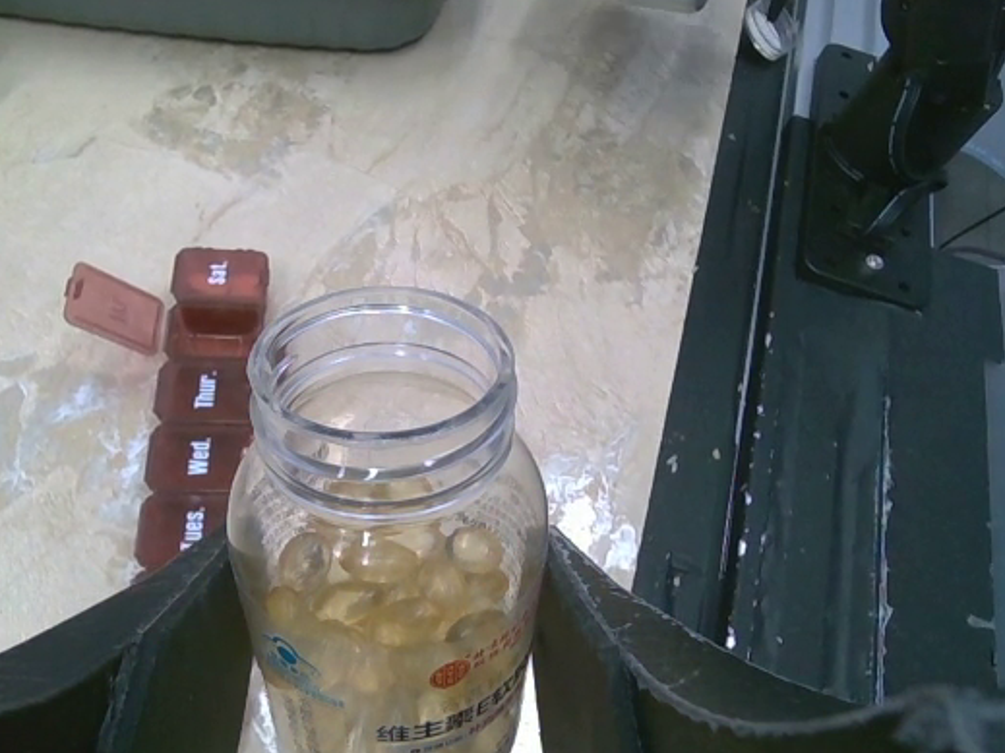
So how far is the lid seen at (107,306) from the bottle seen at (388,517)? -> 23.5cm
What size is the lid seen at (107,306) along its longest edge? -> 3.7cm
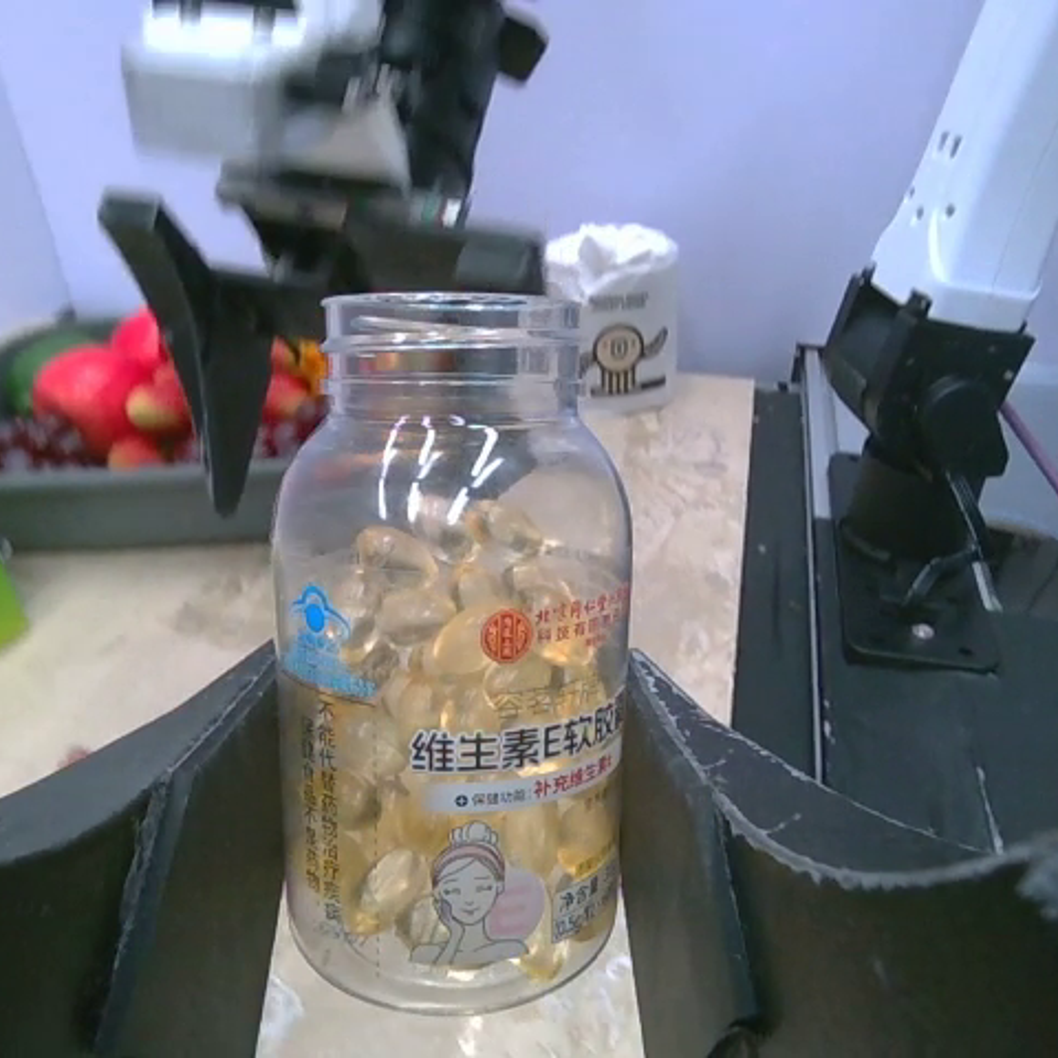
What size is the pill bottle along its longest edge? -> 9.1cm
